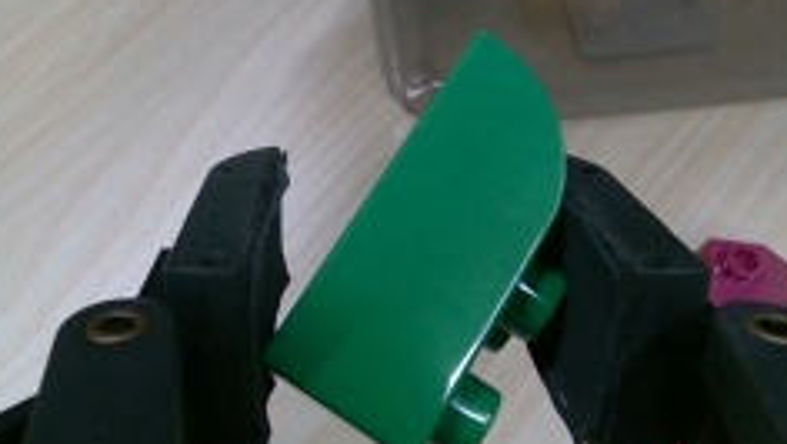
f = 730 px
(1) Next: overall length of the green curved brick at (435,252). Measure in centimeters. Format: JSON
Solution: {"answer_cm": 4.7}
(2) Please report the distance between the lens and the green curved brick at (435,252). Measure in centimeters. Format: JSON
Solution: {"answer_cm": 8.8}
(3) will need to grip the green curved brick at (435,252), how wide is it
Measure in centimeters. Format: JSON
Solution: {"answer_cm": 2.7}
